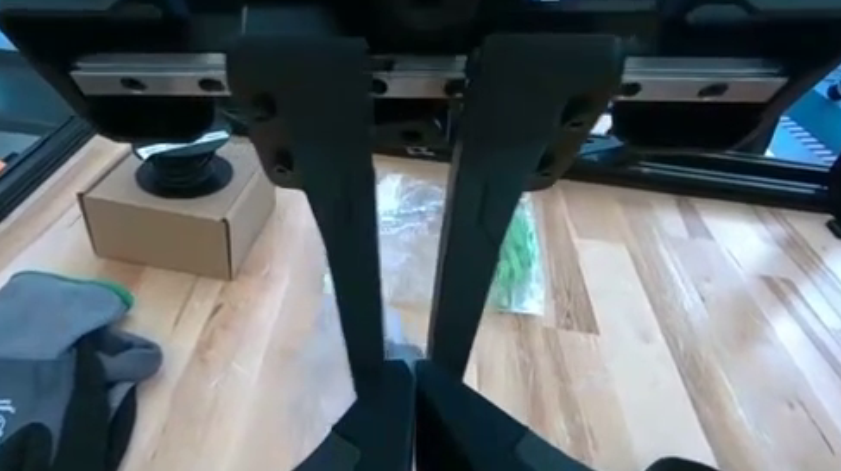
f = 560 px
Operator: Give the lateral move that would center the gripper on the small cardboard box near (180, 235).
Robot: Left: 13 centimetres.
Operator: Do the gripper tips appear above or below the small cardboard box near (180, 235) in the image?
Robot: Below.
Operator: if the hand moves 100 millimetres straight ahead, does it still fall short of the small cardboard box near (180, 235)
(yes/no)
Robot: Yes.
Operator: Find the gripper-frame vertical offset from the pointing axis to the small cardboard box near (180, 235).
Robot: Down: 4 centimetres.
